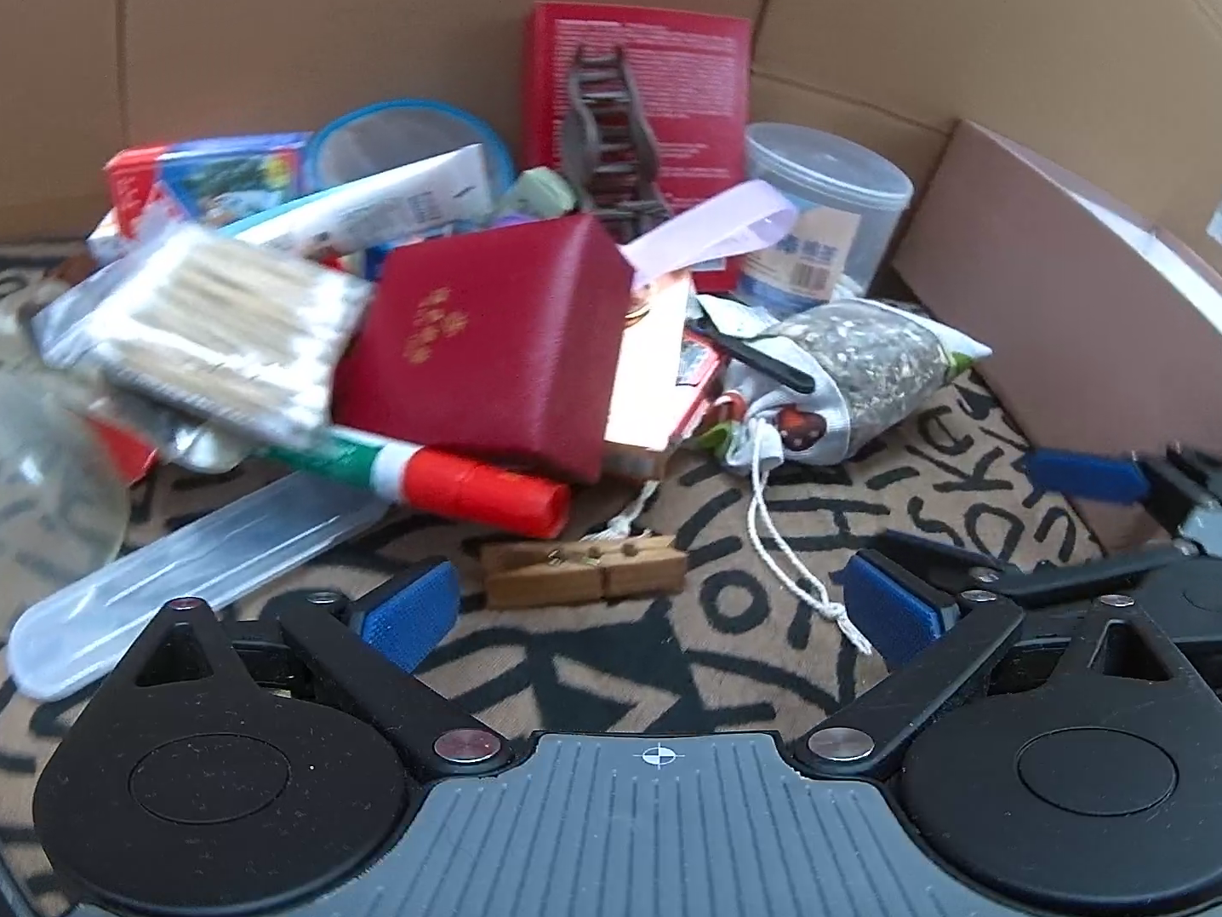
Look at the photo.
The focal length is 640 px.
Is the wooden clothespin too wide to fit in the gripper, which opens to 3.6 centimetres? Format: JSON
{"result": false}

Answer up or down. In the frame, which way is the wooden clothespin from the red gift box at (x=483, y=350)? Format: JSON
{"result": "down"}

